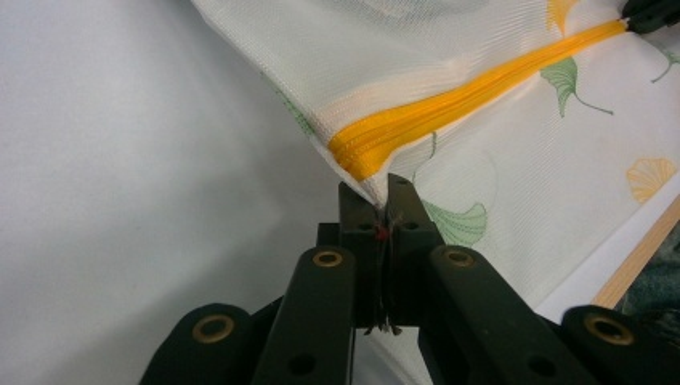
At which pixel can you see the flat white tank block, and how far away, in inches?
I can't find the flat white tank block in this picture.

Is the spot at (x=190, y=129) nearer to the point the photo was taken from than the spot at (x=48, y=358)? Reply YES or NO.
NO

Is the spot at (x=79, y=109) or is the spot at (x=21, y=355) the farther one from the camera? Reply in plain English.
Of the spot at (x=79, y=109) and the spot at (x=21, y=355), the one farther from the camera is the spot at (x=79, y=109).

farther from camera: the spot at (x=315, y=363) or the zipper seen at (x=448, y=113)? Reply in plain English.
Comparing the spot at (x=315, y=363) with the zipper seen at (x=448, y=113), the object at greater depth is the zipper seen at (x=448, y=113).

